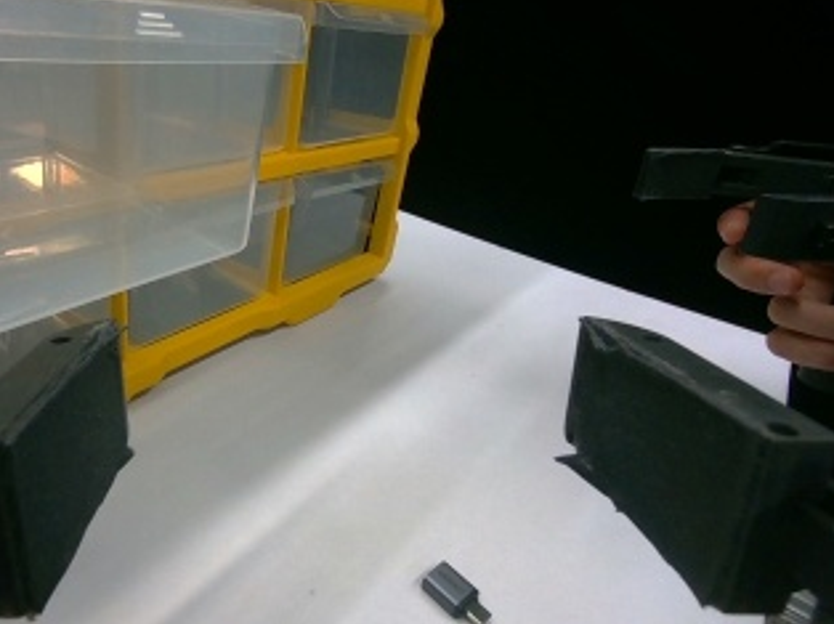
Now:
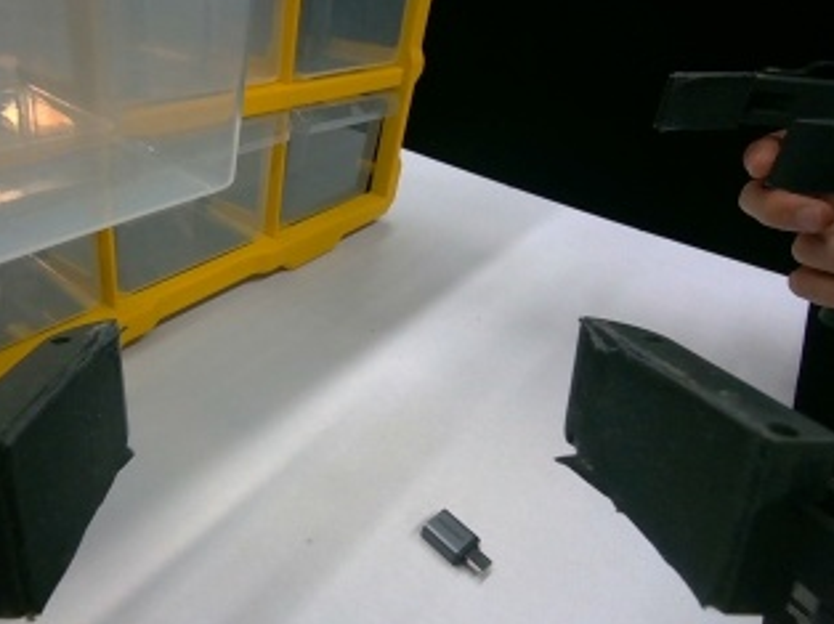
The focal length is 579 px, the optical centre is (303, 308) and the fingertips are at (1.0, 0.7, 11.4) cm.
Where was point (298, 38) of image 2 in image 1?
[303, 110]
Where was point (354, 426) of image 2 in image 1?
[355, 478]
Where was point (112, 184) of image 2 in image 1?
[131, 246]
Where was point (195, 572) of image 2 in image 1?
[202, 621]
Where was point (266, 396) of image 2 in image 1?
[270, 449]
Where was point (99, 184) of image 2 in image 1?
[119, 246]
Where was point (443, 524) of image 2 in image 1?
[444, 577]
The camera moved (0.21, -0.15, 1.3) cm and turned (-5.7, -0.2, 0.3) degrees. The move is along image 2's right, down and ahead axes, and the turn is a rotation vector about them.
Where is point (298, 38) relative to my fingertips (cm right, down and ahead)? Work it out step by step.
In image 1: (303, 110)
Lens distortion: small
Corrected for the turn = (303, 110) rotated by (5.7, 0.2, -0.3) degrees = (304, 43)
Disparity in x = 304 - 298 = 6 px, too small to triangulate
Estimated depth: about 31.4 cm
Right of the camera: about -0.2 cm
Down from the camera: about -14.8 cm
Offset = (right, down, depth) - fingertips = (-0.2, -14.8, 31.4) - (1.0, 0.7, 11.4) = (-1.2, -15.5, 20.0) cm
Between the fingers? no
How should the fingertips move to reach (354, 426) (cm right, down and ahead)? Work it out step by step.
In image 1: (355, 478)
Lens distortion: small
Corrected for the turn = (355, 478) rotated by (5.7, 0.2, -0.3) degrees = (357, 417)
Disparity in y = 417 - 426 = -9 px, too small to triangulate
Estimated depth: about 27.7 cm
Right of the camera = (x - centre x) * depth / focal length = (354 - 303) * 27.7 / 579 = 2.4 cm
Down from the camera = (y - centre y) * depth / focal length = (426 - 308) * 27.7 / 579 = 5.6 cm
Offset = (right, down, depth) - fingertips = (2.4, 5.6, 27.7) - (1.0, 0.7, 11.4) = (1.4, 4.9, 16.3) cm
Between the fingers? no
